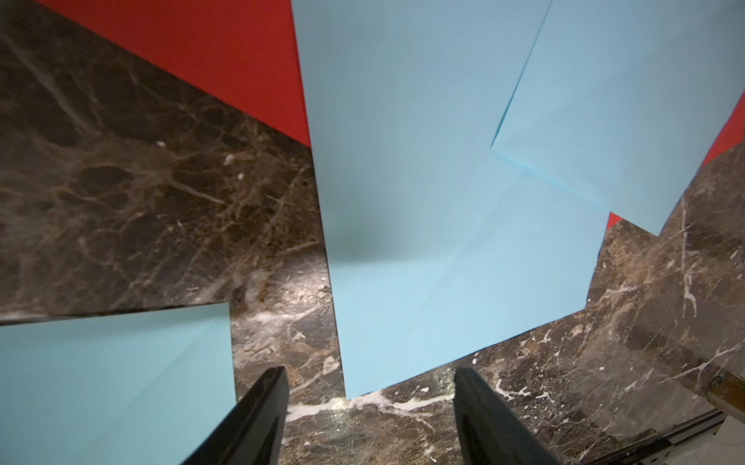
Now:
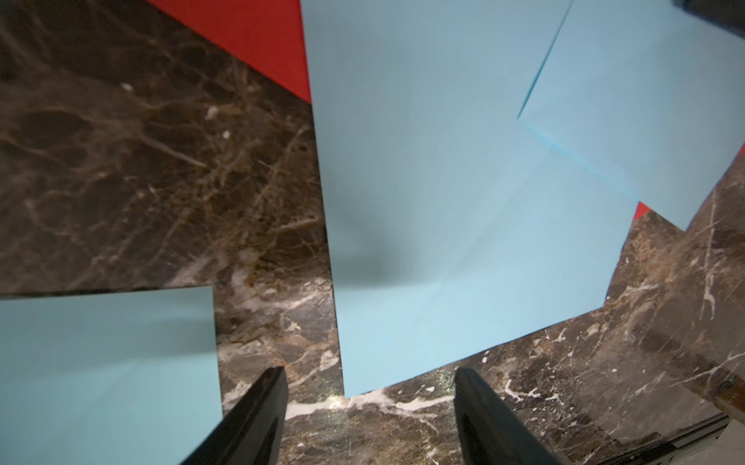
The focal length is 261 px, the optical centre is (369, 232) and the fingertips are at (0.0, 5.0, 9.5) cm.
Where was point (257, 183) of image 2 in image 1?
[266, 214]
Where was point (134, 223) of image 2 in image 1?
[164, 252]
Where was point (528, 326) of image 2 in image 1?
[515, 328]
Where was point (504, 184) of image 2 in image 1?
[482, 204]
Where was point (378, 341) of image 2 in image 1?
[375, 346]
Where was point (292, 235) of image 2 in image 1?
[297, 256]
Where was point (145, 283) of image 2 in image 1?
[172, 302]
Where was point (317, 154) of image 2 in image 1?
[317, 188]
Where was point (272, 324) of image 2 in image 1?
[280, 334]
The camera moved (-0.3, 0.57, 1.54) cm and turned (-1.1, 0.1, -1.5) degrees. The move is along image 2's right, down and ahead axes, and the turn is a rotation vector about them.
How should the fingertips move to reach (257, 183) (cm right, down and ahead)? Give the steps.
Match in image 1: (266, 214)
Lens distortion: small
Without the rotation = (266, 214) rotated by (1.1, -0.1, 1.5) degrees = (266, 206)
Disparity in y = 206 - 183 = 23 px
Pixels from centre = 206 - 232 = -26 px
Depth = (focal length * move down - pixels from centre * move ahead) / disparity = (261 * 0.57 - (-26) * 1.54) / 23 = (148.77 - (-40.04)) / 23 = 188.81 / 23 = 8.2 cm
Right of the camera = (x - centre x) * depth / focal length = (257 - 369) * 8.2 / 261 = -3.5 cm
Down from the camera = (y - centre y) * depth / focal length = (183 - 232) * 8.2 / 261 = -1.5 cm
Offset = (right, down, depth) - fingertips = (-3.5, -1.5, 8.2) - (0.0, 5.0, 9.5) = (-3.5, -6.5, -1.3) cm
Would closing now pinch that exact spot? no
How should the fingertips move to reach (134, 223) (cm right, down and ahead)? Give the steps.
Match in image 1: (164, 252)
Lens distortion: small
Without the rotation = (164, 252) rotated by (1.1, -0.1, 1.5) degrees = (163, 242)
Disparity in x = 163 - 134 = 29 px
Pixels from centre = 163 - 369 = -206 px
Depth = (focal length * move right - pixels from centre * move ahead) / disparity = (261 * (-0.3) - (-206) * 1.54) / 29 = (-78.3 - (-317.24)) / 29 = 238.94 / 29 = 8.2 cm
Right of the camera = (x - centre x) * depth / focal length = (134 - 369) * 8.2 / 261 = -7.4 cm
Down from the camera = (y - centre y) * depth / focal length = (223 - 232) * 8.2 / 261 = -0.3 cm
Offset = (right, down, depth) - fingertips = (-7.4, -0.3, 8.2) - (0.0, 5.0, 9.5) = (-7.4, -5.3, -1.3) cm
Would closing now pinch that exact spot? no
